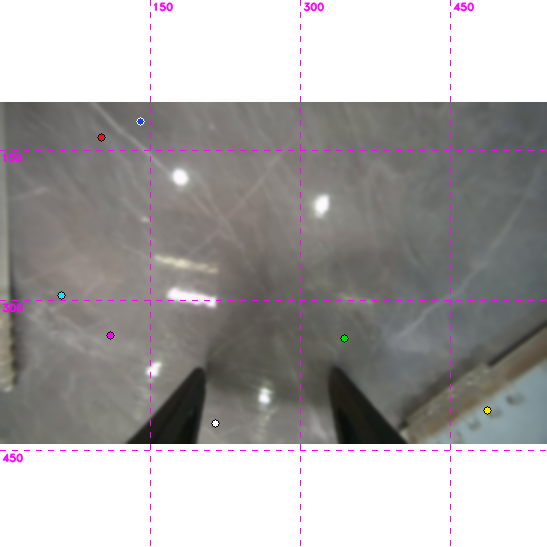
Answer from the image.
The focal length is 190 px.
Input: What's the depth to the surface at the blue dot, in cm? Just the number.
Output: 7.8
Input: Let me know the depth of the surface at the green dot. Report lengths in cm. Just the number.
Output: 9.4
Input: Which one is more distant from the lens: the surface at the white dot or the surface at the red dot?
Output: surface at the white dot
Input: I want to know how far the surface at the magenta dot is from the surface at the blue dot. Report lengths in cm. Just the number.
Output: 9.4
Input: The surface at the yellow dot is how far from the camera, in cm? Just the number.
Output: 8.7
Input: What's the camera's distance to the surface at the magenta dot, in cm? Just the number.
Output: 9.8
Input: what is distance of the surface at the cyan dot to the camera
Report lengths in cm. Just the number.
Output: 9.4
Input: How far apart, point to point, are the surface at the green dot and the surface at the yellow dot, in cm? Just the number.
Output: 6.9
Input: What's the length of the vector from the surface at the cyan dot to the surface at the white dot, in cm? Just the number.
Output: 10.0
